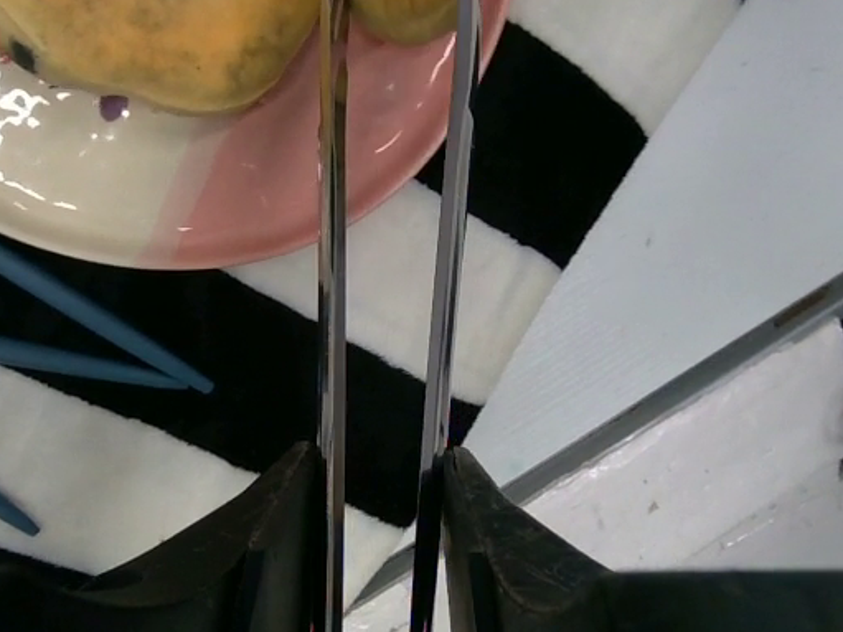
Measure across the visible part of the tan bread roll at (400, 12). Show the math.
Real span ≈ 2.8 cm
Endpoints: (357, 12), (456, 12)
Span in the image = 456 − 357 = 99 px
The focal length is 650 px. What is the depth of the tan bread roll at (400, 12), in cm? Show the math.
Distance = focal length × real span ÷ span in the image = 650 × 2.8 ÷ 99 = 18.4 cm
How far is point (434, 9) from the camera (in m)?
0.18
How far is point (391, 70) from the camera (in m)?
0.20
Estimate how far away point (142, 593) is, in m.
0.07
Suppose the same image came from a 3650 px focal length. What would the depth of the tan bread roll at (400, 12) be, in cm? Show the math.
Distance = focal length × real span ÷ span in the image = 3650 × 2.8 ÷ 99 = 103.2 cm
